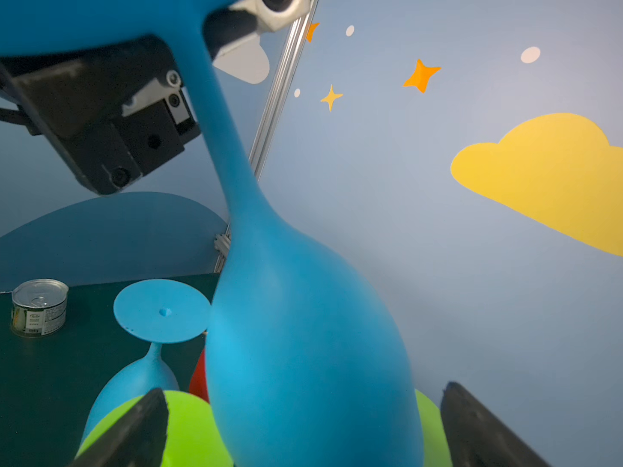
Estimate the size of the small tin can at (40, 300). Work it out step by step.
True span ≈ 9.5 cm
Opposite edges: (40, 279), (40, 336)
Span in pixels = 336 - 279 = 57 px
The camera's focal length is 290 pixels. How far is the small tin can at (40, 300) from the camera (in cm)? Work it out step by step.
Distance = focal length * true span / span in pixels = 290 * 9.5 / 57 = 48.3 cm
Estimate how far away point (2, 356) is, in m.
0.454
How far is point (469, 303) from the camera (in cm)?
46.1
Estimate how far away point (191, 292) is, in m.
0.266
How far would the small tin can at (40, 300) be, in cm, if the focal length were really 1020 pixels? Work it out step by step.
Distance = focal length * true span / span in pixels = 1020 * 9.5 / 57 = 170.0 cm
